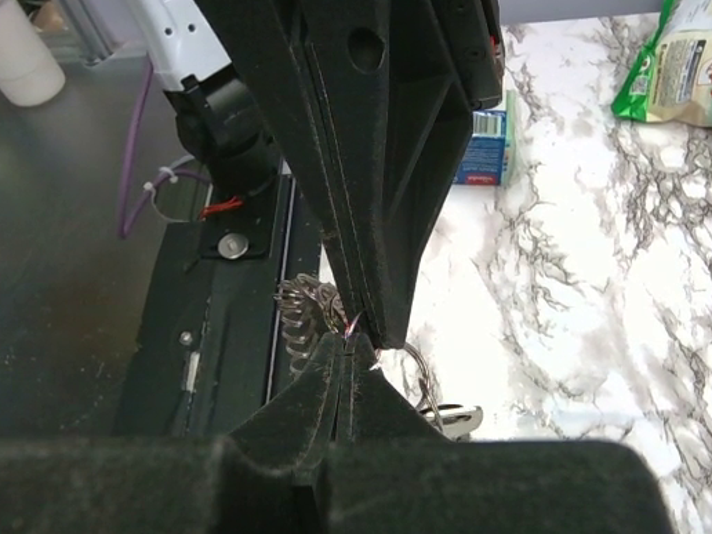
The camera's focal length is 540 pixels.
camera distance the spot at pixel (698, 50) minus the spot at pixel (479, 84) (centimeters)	34.5
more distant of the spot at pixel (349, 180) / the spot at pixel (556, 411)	spot at pixel (556, 411)
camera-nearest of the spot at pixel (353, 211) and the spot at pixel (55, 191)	spot at pixel (353, 211)
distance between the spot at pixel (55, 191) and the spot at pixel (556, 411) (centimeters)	56.8
